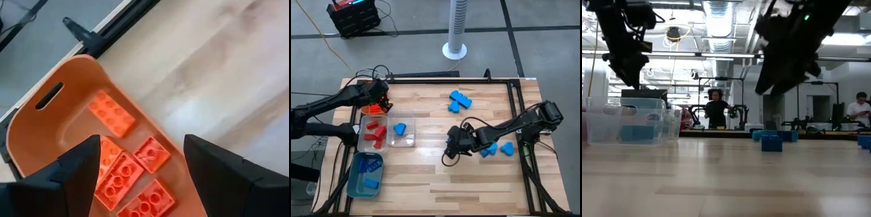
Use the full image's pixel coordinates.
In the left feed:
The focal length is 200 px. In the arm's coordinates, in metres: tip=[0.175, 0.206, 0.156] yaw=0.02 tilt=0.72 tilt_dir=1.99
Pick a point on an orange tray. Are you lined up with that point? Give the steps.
Orange tray: pixel (44, 130)
Where the gripper would land if lowered vertically: (168, 157)
Gap right in the image ≈ -0.162 m
Gap up in the image ≈ 0.038 m
Image right, in the arm's axes = (cos(yaw), sin(yaw)) = (cos(0.02), sin(0.02)) = (1.000, 0.020)
Image up, in the arm's axes = (-sin(yaw), cos(yaw)) = (-0.020, 1.000)
Move = gap right · image right + gap up · image up = -0.162 · (1.000, 0.020) + 0.038 · (-0.020, 1.000) = (-0.163, 0.035) m
Goal = tip + move = (0.175, 0.206) + (-0.163, 0.035) = (0.012, 0.241) m
Distance to move = √((-0.163)² + 0.035²) = 0.167 m
Lined up (within 0.02 m)? 0.167 ≥ 0.02, so no
